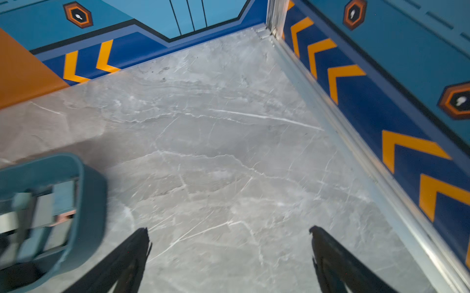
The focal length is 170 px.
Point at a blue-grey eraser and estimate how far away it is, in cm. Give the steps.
Pixel: (62, 189)
Edge pixels: (63, 182), (64, 213)
Span in the image = sqrt((64 - 63)**2 + (213 - 182)**2) = 31 px
Actual span ~ 4.6 cm
Distance = focal length * actual span / span in the image = 170 * 4.6 / 31 = 25.2 cm
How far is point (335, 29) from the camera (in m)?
0.329
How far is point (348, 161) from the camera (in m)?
0.285
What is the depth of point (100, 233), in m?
0.254
